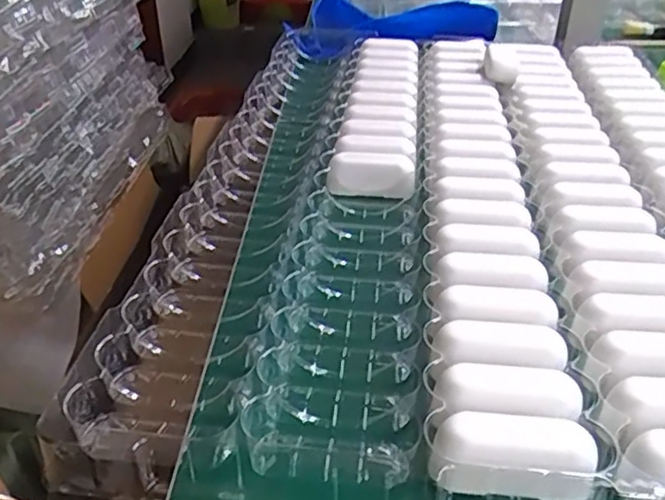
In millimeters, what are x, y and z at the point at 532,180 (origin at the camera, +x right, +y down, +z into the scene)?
(139, -48, 444)

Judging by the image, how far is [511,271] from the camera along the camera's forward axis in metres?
0.35

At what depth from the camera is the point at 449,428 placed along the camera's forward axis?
255mm

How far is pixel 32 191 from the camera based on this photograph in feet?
2.81

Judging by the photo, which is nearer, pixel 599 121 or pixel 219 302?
pixel 219 302

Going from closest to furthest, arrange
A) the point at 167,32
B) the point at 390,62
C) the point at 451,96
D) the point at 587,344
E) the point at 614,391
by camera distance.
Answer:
the point at 614,391 → the point at 587,344 → the point at 451,96 → the point at 390,62 → the point at 167,32

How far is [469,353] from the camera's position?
0.29m

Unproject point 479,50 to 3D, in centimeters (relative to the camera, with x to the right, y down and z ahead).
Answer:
(15.2, -20.6, 66.1)

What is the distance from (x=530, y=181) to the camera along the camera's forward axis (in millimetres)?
444

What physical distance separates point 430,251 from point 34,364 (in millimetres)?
803

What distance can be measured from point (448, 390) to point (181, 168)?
4.560 ft

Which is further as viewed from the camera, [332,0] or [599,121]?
[332,0]

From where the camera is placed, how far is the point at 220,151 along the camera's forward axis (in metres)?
0.47

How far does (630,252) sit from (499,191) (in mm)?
92

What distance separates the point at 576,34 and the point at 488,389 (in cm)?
53.4

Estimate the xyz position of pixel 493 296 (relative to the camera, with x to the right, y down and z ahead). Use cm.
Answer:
(8.2, 2.4, 32.8)

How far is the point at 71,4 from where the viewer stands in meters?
0.88

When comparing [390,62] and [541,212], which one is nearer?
[541,212]

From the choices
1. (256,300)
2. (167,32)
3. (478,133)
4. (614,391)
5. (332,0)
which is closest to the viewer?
(614,391)

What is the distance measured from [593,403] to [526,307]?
63 millimetres

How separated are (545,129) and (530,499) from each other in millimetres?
318

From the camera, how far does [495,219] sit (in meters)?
0.39

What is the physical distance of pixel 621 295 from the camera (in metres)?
0.33
